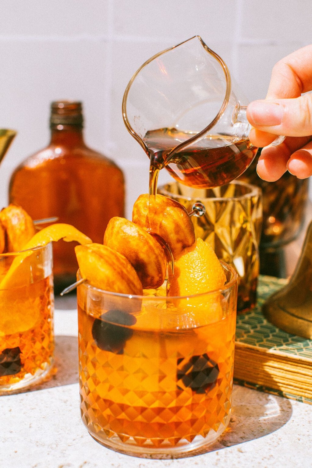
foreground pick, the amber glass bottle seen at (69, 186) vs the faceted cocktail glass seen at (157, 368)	the faceted cocktail glass
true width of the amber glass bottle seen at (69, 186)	0.085 m
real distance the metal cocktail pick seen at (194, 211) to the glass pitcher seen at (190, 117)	0.058 m
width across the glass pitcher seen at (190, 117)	0.062 m
